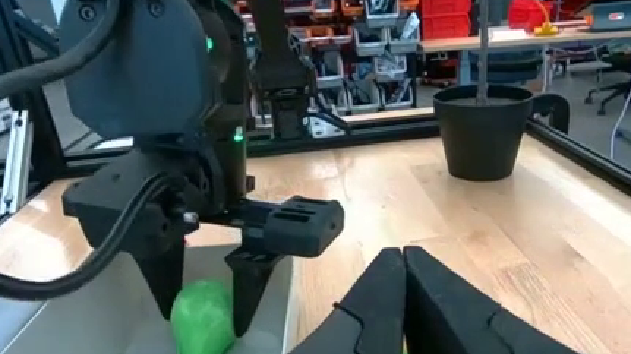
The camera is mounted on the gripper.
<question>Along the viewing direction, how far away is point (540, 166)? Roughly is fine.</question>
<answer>59cm</answer>
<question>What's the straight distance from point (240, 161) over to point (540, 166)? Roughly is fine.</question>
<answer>45cm</answer>
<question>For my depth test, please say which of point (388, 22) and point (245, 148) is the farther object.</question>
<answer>point (388, 22)</answer>
